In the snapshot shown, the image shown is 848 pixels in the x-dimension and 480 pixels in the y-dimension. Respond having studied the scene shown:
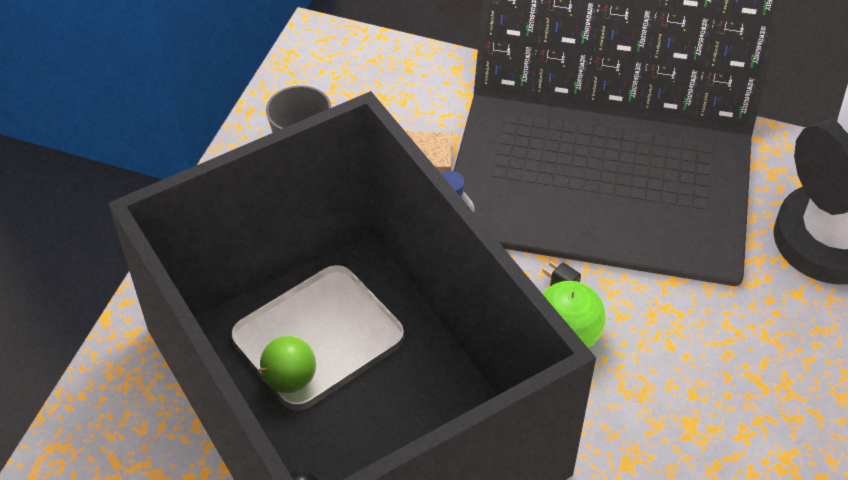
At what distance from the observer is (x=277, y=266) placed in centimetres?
139.5

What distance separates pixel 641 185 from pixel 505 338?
0.366m

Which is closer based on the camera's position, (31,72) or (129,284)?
(129,284)

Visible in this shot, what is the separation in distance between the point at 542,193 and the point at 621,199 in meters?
0.096

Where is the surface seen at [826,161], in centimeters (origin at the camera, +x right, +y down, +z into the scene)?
(43.3, -8.4, 130.6)

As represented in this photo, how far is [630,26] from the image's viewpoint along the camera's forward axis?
149.4cm

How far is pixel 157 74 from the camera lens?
2.186m

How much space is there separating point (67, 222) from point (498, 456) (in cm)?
148.2

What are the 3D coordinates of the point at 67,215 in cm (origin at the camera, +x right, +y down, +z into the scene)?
(-69.7, -4.8, 237.4)

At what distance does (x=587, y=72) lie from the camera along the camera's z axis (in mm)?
1539

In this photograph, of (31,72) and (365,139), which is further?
(31,72)

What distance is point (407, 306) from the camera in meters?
1.385

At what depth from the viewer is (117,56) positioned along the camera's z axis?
7.173 ft

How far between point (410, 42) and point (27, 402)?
97.3 centimetres

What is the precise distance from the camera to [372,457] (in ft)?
4.145

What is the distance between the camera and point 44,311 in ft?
7.313

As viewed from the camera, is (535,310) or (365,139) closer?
(535,310)
